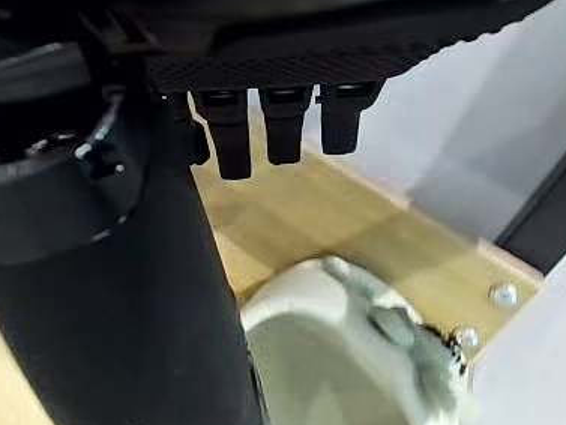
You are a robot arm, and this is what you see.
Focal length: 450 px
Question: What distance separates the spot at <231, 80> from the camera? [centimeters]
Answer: 7.2 centimeters

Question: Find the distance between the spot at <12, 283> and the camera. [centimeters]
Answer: 6.0 centimeters

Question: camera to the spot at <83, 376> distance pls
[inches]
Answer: 2.8 inches

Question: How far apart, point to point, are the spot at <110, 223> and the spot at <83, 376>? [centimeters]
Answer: 2.7 centimeters

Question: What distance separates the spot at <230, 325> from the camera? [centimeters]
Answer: 8.5 centimeters

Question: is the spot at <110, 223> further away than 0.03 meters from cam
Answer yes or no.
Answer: Yes

